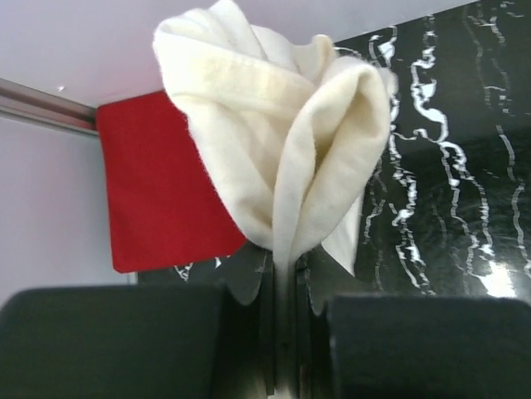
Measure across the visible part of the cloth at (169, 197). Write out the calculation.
Real size ≈ 21.2 cm
Endpoints: (153, 94), (180, 263)
Apparent size = sqrt((180 - 153)^2 + (263 - 94)^2) = 171 px
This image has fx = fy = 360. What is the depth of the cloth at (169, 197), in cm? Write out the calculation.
Distance from the camera = focal length * real size / apparent size = 360 * 21.2 / 171 = 44.6 cm
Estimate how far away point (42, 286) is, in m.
0.38
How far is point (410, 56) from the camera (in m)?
0.38
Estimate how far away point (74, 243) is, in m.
0.43
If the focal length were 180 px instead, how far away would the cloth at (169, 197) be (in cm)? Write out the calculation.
Distance from the camera = focal length * real size / apparent size = 180 * 21.2 / 171 = 22.3 cm
